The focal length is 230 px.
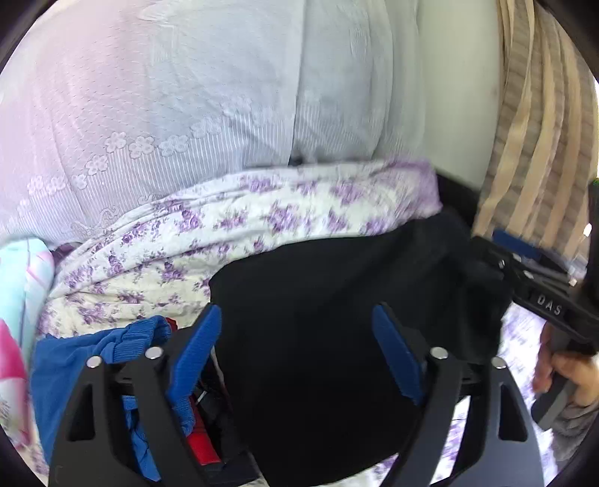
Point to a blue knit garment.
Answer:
(62, 369)

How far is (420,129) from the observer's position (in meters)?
0.560

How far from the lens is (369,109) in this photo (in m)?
0.460

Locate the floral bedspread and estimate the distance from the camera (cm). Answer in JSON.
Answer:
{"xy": [232, 229], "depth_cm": 37.5}

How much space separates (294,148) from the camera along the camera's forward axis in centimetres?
44.0

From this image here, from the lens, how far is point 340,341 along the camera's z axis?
16.1 centimetres

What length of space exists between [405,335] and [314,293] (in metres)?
0.108

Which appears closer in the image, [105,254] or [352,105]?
[105,254]

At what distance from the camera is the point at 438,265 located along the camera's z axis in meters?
0.193

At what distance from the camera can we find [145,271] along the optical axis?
0.330 m

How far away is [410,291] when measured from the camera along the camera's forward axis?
7.08 inches

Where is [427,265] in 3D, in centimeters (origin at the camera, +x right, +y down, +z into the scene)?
(12.5, 1.8, 19.4)

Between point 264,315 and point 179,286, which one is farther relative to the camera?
point 179,286

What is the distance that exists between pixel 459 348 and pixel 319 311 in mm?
126

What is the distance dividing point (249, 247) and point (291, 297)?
0.687 ft

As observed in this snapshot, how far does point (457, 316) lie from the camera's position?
16.0cm

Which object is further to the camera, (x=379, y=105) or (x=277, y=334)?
(x=379, y=105)

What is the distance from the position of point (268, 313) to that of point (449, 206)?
1.996 feet

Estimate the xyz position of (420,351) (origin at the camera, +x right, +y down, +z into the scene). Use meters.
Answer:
(0.046, 0.039, 0.070)
